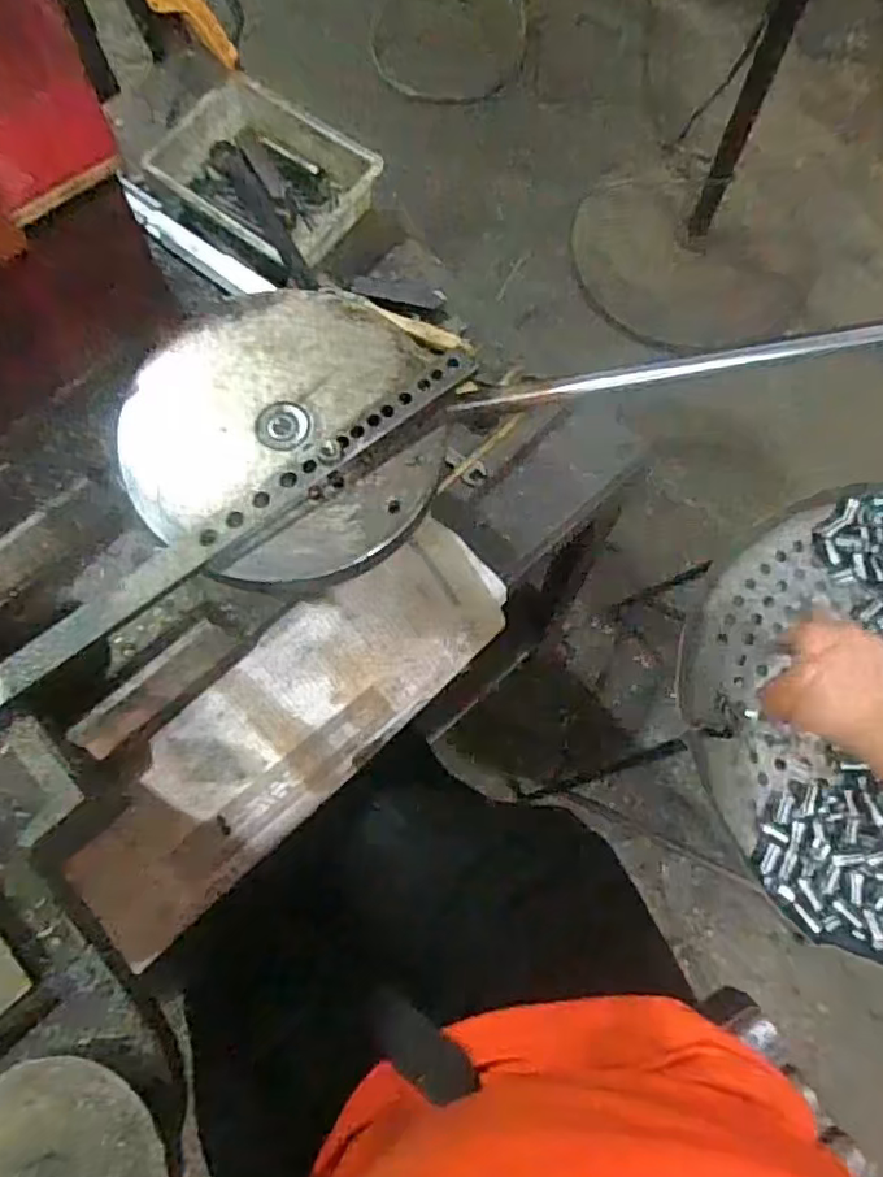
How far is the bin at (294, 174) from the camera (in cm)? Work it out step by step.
Endpoints: (179, 117), (353, 228)
Actual span ≈ 17.5 cm
Span in the image = √((353 - 179)² + (228 - 117)²) = 206 px
Focal length ≈ 770 px
Distance = focal length × actual span / span in the image = 770 × 17.5 / 206 = 65.4 cm
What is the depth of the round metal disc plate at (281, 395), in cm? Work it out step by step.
Endpoints: (115, 437), (447, 437)
Actual span ≈ 19.6 cm
Span in the image = 447 - 115 = 332 px
Distance = focal length × actual span / span in the image = 770 × 19.6 / 332 = 45.5 cm
